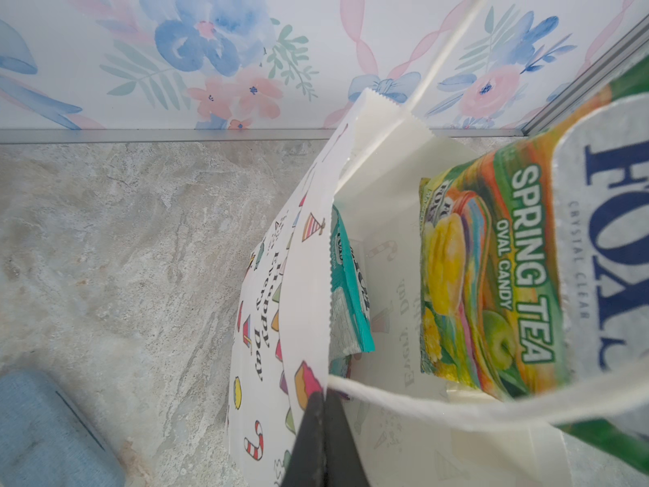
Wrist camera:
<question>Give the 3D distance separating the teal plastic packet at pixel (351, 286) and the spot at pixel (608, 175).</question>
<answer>~158mm</answer>
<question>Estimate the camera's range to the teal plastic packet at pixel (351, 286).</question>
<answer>~217mm</answer>
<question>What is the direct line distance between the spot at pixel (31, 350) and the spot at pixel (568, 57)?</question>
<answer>~991mm</answer>
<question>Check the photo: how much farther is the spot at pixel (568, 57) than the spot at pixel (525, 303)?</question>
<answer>~469mm</answer>
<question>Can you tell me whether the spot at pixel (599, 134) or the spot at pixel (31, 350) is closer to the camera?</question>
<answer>the spot at pixel (599, 134)</answer>
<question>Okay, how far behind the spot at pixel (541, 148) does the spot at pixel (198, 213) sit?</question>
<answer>~305mm</answer>
